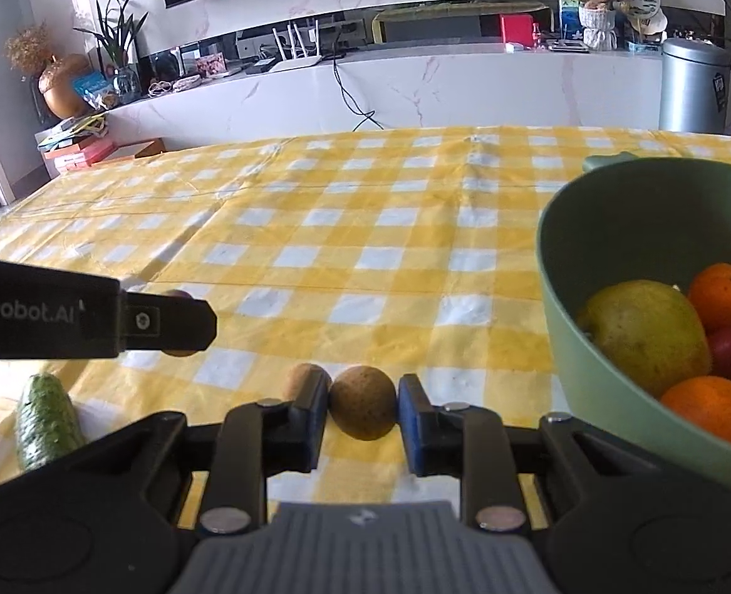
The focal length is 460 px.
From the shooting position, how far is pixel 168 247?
1.253 feet

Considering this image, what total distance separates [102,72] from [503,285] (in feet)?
8.226

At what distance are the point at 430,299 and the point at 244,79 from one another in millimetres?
1732

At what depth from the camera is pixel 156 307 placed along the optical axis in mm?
131

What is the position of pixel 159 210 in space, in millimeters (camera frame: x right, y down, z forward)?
(-218, -90, 457)

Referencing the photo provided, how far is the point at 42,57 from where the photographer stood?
1.851 metres

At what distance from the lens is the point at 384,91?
1.610 meters

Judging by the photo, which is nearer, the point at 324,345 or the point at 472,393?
the point at 472,393

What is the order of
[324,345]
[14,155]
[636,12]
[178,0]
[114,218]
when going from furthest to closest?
1. [14,155]
2. [178,0]
3. [636,12]
4. [114,218]
5. [324,345]

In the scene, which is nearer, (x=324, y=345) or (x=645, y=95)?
(x=324, y=345)

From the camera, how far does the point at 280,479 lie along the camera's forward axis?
0.193m

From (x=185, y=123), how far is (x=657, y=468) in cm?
213.2

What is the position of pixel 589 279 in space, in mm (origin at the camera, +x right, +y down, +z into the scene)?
(107, -7, 208)

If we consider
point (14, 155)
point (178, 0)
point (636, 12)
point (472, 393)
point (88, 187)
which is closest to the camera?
point (472, 393)

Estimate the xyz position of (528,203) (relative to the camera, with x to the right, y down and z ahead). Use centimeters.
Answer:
(13.0, -7.3, 35.2)

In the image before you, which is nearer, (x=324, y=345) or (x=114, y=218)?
(x=324, y=345)

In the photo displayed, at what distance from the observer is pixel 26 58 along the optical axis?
1782 millimetres

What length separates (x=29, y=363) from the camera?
28.1 centimetres

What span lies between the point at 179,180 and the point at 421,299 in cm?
38.0

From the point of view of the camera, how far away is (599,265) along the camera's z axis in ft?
0.700

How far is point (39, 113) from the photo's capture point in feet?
6.790

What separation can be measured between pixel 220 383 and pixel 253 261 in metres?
0.121

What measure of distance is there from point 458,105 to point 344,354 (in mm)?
1554
